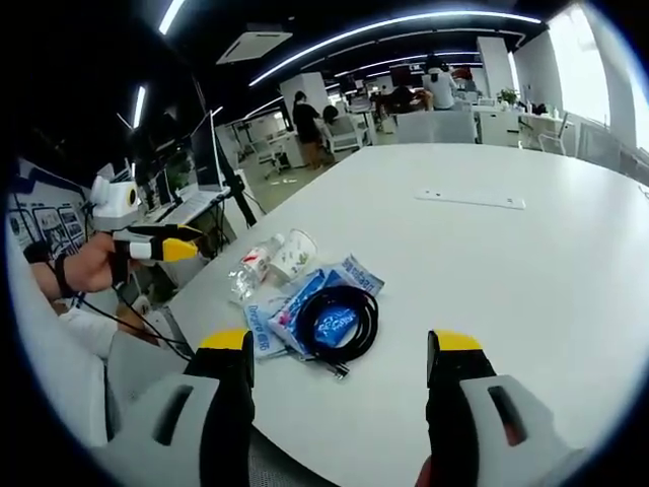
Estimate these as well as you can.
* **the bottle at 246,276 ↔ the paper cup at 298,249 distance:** 12 cm
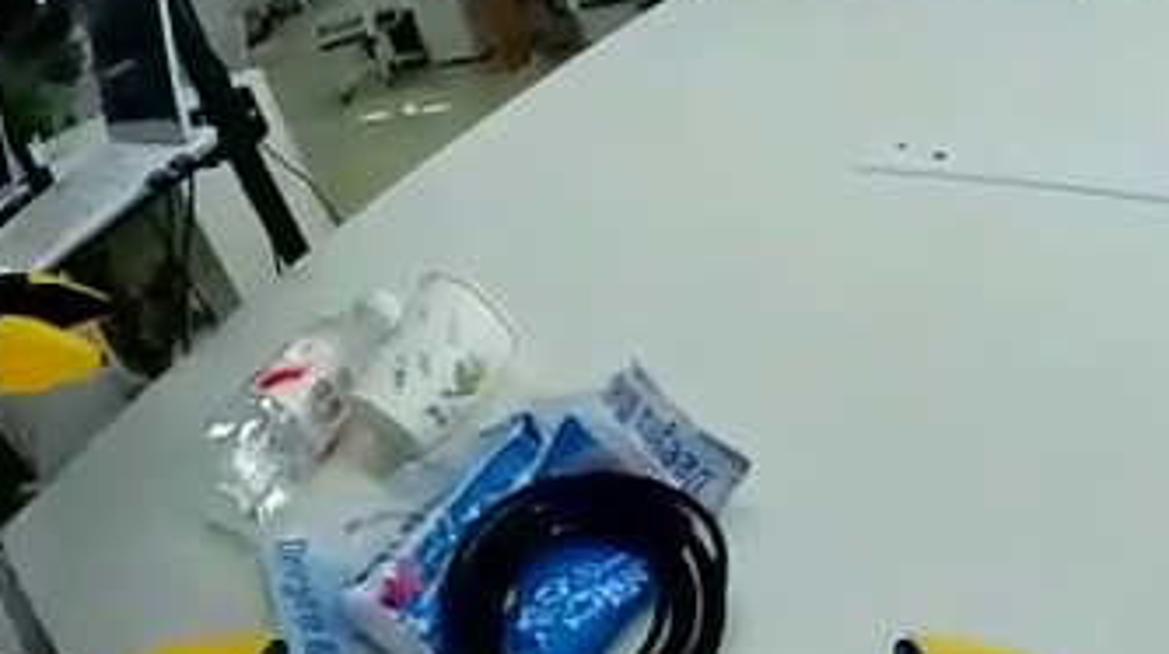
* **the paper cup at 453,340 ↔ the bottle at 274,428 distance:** 12 cm
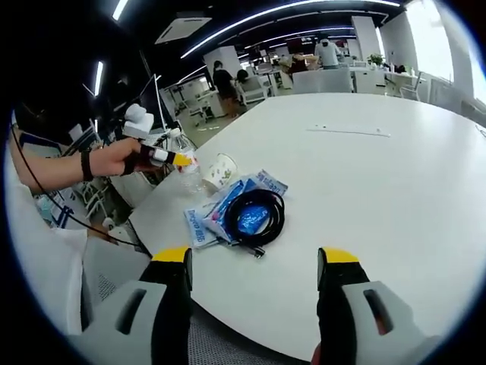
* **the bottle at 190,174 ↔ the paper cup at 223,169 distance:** 9 cm
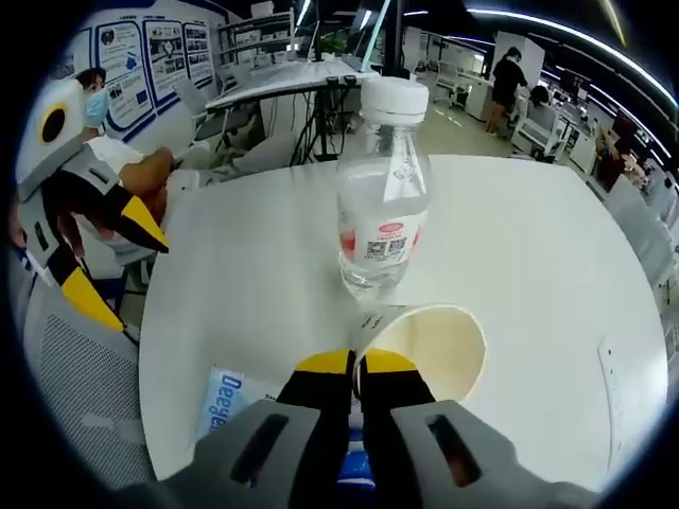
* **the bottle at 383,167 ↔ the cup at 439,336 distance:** 9 cm
